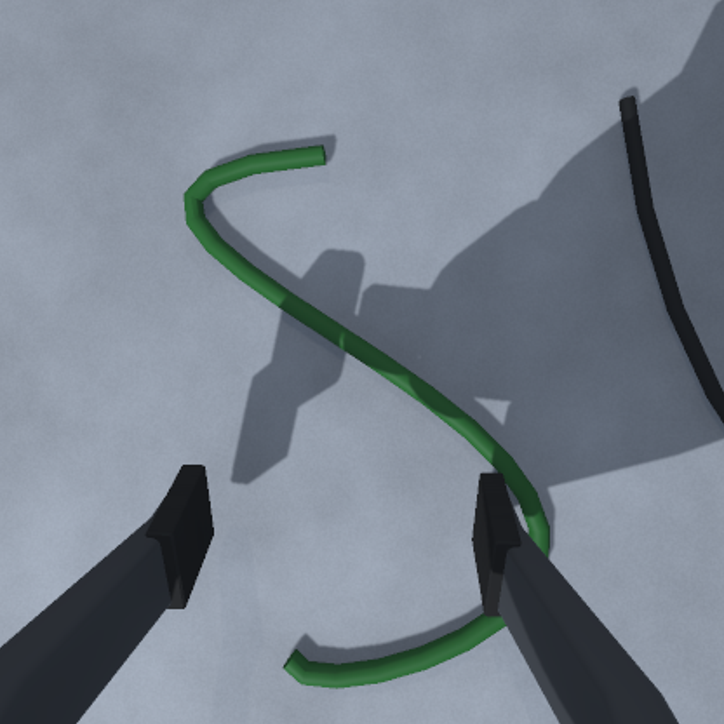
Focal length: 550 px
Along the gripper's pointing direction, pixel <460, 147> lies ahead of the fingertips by five centimetres.
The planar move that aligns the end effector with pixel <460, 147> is three centimetres to the right and eight centimetres up.
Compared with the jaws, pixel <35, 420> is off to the left.
